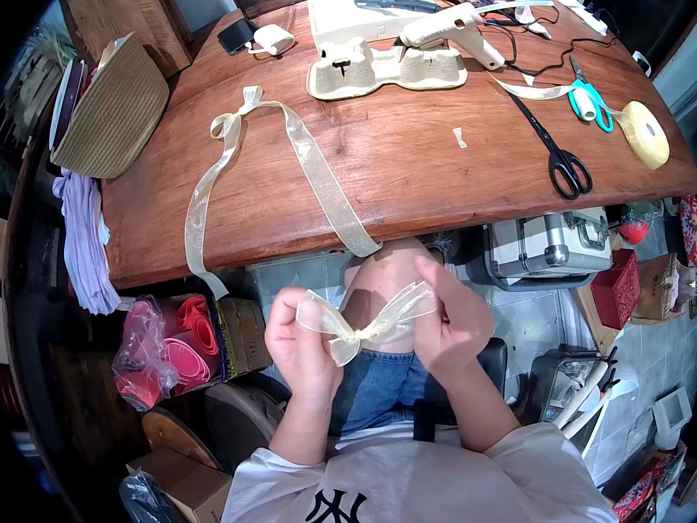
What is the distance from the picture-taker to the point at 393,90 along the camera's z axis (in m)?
0.291

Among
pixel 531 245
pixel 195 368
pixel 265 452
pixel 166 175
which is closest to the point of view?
pixel 265 452

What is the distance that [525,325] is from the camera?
2.923ft

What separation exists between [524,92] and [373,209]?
0.908 ft

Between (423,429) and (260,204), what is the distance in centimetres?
37.5

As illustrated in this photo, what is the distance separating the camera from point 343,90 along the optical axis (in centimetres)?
29.5

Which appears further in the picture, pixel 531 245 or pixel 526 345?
pixel 526 345

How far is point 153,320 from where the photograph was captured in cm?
73.2

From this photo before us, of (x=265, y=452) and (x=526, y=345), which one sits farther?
(x=526, y=345)

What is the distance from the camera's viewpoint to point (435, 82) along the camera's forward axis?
0.272 m

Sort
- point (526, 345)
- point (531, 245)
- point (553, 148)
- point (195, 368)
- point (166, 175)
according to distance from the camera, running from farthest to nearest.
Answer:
point (526, 345)
point (195, 368)
point (531, 245)
point (166, 175)
point (553, 148)

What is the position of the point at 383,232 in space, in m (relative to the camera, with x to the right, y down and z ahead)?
(0.037, -0.030, 0.279)

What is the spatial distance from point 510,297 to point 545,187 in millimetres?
829

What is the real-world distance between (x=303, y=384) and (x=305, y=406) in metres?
0.037

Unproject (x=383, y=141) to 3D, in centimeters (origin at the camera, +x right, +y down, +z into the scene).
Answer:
(3.7, -13.6, 28.2)

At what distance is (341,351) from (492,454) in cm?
26.4

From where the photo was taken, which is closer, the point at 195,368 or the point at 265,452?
the point at 265,452

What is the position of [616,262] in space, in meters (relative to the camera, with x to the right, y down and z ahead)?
(0.906, 0.017, 0.575)

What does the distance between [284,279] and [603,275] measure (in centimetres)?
121.2

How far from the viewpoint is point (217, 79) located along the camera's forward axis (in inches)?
14.91

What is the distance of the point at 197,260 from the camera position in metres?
0.317

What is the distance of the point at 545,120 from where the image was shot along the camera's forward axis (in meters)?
0.247

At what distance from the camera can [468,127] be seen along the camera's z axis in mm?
266
